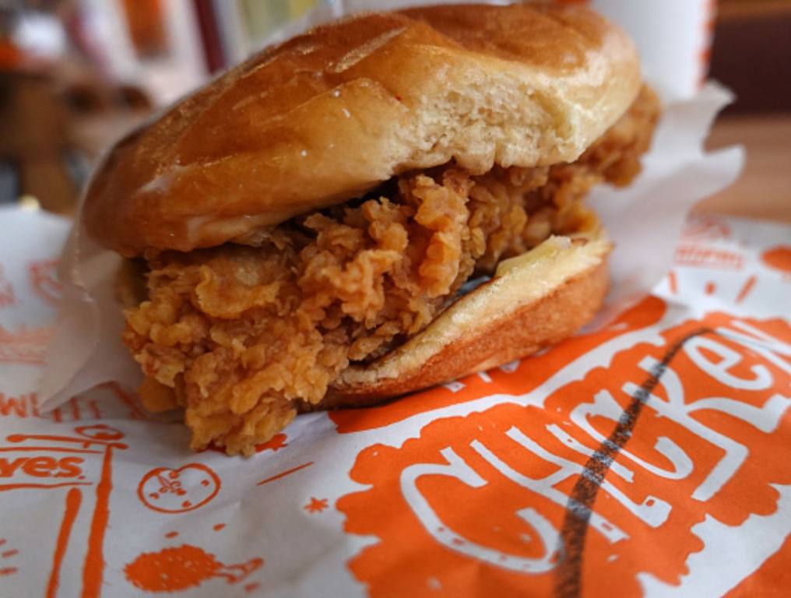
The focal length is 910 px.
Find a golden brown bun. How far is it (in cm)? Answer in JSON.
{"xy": [363, 119], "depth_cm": 17.0}
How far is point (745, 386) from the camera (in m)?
0.194
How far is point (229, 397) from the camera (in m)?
0.174
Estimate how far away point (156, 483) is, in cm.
17.1
